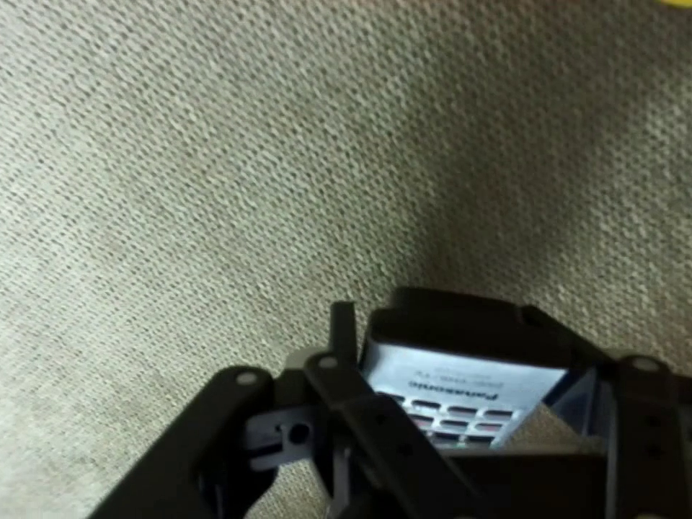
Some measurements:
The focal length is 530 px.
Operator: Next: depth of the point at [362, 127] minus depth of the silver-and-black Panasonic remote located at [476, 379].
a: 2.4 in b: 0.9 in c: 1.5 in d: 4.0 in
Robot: c
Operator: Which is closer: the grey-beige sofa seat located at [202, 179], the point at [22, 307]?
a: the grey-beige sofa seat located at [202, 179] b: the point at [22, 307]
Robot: a
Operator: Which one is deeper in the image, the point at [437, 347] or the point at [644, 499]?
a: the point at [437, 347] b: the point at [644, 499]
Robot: a
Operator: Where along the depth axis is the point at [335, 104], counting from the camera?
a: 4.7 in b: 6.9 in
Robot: b
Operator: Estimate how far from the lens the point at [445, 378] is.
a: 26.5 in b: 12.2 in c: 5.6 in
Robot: c
